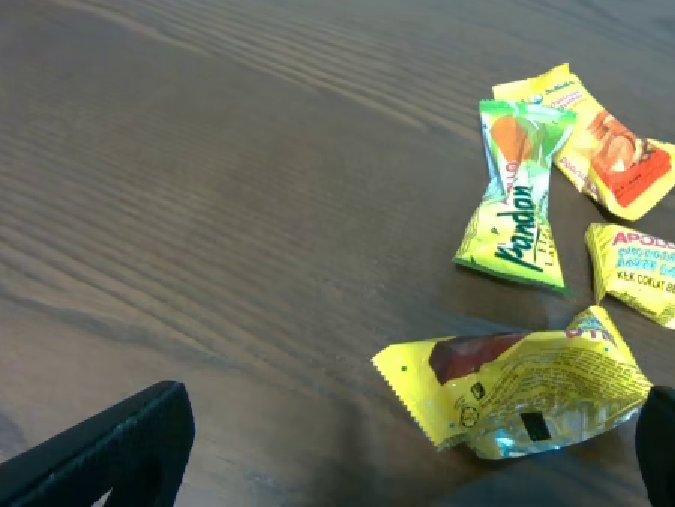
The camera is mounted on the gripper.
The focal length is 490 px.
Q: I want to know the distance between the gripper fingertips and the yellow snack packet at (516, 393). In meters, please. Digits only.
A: 0.098
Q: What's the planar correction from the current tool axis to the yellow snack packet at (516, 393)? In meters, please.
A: right: 0.040 and down: 0.060
